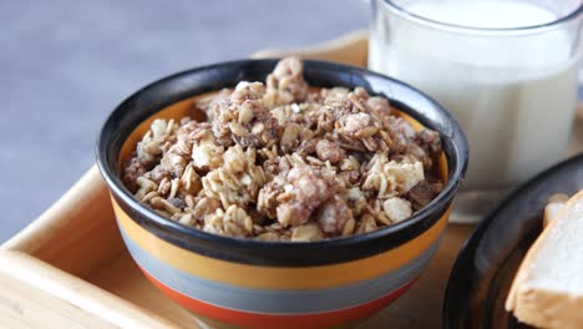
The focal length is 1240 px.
For the log: distance between the black bowl rim @ column 315, row 246 and the spot at column 121, row 272 in inches?

5.0

Along the viewing direction, how far away is the black bowl rim @ column 315, row 246 in inches?

15.6

Give me the range from the camera to the spot at column 121, row 272. In inches, please.

19.5

Does the spot at column 10, row 252 fall at a range of less than 30 inches from the camera? Reply YES or NO.

YES

Could you work out the distance between the spot at column 10, row 252 and the spot at column 234, row 160 in inches?

3.8

Work out how far the spot at column 227, row 221 is from the camera's viewpoint. In inches, please.

16.0

Work out how far the spot at column 234, row 160 is from the camera's viewpoint. In inches, please.

16.6

